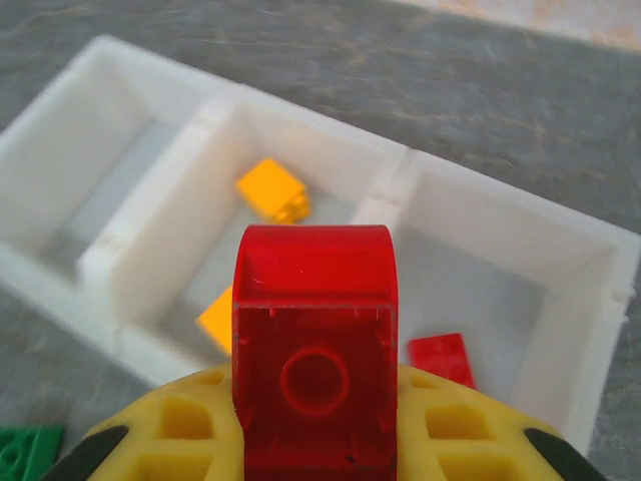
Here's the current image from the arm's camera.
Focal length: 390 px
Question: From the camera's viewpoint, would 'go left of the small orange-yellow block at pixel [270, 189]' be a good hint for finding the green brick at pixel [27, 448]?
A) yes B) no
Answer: A

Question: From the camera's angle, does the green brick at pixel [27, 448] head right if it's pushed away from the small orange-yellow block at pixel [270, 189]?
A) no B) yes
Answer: A

